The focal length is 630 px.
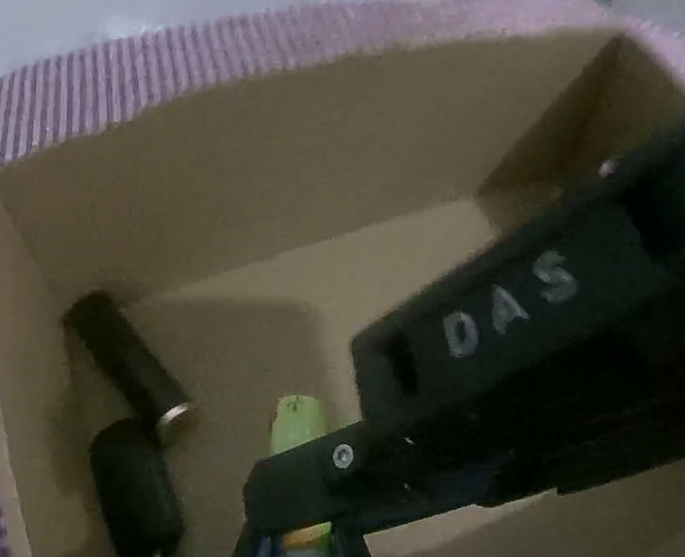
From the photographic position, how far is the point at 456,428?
0.086 metres

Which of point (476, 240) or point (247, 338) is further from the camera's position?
point (476, 240)

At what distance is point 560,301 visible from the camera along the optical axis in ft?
0.223

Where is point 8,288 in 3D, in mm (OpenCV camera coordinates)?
(-116, 0, 199)

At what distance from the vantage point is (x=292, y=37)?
16.72 inches

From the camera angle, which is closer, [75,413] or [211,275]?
[75,413]

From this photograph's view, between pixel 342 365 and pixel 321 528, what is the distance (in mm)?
154

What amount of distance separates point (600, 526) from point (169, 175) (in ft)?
0.765

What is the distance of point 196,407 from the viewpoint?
0.869ft

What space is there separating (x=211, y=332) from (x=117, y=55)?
0.805ft

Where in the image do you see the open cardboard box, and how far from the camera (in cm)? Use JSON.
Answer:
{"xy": [216, 191], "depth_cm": 26.6}

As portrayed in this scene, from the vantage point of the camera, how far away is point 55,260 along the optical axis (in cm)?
25.5

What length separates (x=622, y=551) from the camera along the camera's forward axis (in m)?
0.234

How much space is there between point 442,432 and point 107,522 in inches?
7.36

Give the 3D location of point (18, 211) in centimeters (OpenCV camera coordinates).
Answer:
(-12.6, -3.1, 22.6)

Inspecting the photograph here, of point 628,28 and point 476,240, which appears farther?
point 476,240

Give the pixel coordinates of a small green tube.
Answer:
(295, 430)

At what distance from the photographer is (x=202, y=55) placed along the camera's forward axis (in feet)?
1.345

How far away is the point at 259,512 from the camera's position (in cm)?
12.9
